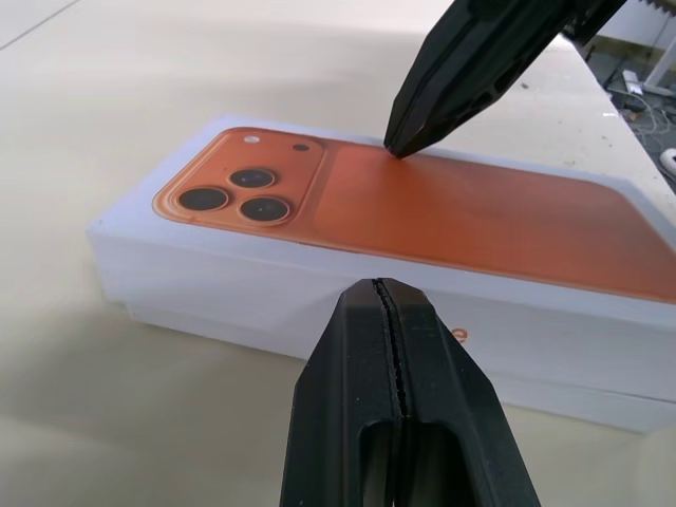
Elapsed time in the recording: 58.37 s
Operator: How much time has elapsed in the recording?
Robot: 58.37 s
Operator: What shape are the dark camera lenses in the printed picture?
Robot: The dark camera lenses are round.
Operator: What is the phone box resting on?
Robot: The phone box is resting on a pale tabletop.
Operator: How far does the white box near (592, 399) lie from the point of view of this shot? Give it in millimeters.
Robot: 119
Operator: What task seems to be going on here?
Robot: The robot grippers seem to be reaching for or handling a boxed phone.
